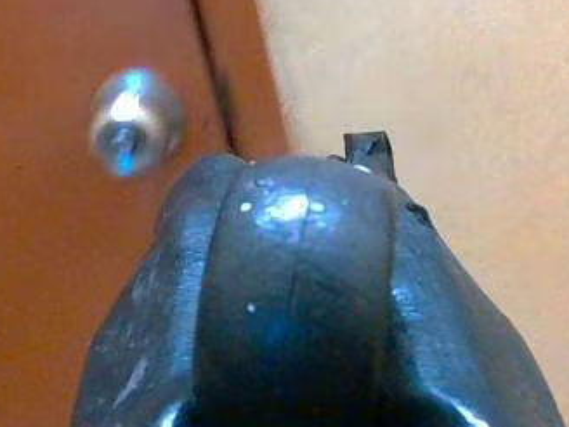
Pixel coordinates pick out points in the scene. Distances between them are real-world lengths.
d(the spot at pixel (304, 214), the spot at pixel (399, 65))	0.40 m
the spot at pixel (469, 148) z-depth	0.46 m
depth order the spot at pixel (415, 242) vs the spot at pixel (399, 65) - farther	the spot at pixel (399, 65)
